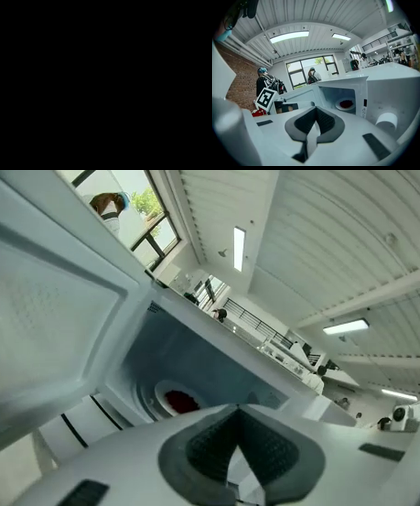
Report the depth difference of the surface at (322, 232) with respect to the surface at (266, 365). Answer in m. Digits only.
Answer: 0.79
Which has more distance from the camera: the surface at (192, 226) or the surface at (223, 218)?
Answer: surface at (192, 226)
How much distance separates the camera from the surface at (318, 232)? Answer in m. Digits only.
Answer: 1.01
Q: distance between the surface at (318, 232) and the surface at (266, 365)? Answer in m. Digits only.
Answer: 1.85
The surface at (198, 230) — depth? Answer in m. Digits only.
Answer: 2.59
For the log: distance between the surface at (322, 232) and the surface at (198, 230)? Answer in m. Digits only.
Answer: 2.49
